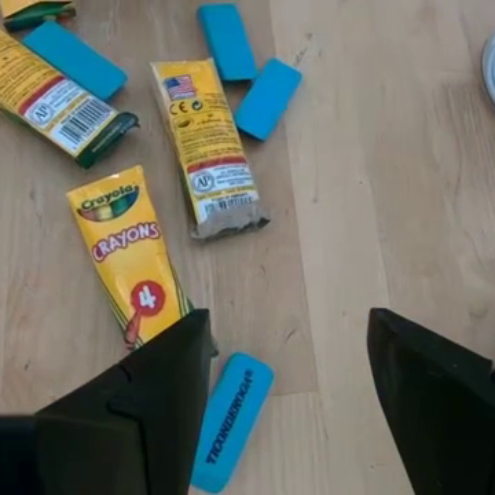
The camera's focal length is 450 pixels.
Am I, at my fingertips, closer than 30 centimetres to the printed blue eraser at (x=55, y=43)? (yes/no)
Yes
